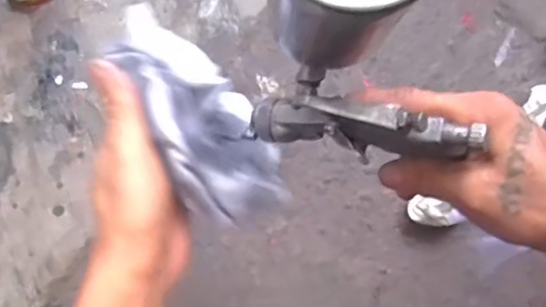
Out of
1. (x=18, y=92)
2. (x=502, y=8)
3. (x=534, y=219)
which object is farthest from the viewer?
(x=502, y=8)

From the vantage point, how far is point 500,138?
0.33 meters

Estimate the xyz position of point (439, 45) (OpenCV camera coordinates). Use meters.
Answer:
(0.200, -0.133, 0.728)

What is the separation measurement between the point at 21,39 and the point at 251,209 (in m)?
0.43

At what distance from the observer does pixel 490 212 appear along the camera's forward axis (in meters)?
0.33

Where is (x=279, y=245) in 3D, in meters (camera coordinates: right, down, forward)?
(0.006, 0.105, 0.669)

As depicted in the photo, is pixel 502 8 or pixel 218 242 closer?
pixel 218 242

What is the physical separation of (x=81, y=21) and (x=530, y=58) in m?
0.55

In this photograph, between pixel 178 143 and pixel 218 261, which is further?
pixel 218 261

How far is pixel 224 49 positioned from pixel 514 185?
0.43 meters

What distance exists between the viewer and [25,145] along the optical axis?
0.63 m

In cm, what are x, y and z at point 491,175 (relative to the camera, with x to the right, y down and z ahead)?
(11.7, 1.2, 33.3)

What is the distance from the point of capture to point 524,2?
0.74 metres

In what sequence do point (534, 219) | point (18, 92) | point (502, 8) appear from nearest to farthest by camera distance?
1. point (534, 219)
2. point (18, 92)
3. point (502, 8)

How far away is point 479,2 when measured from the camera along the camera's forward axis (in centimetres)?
74.3

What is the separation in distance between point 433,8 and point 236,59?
0.25 metres

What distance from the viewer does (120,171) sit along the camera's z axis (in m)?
0.33

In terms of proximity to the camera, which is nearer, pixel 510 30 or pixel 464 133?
pixel 464 133

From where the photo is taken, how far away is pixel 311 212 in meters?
0.68

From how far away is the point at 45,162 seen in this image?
25.12 inches

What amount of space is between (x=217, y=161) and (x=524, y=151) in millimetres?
176

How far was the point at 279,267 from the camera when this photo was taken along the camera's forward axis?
0.67 meters

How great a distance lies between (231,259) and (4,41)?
37.4cm
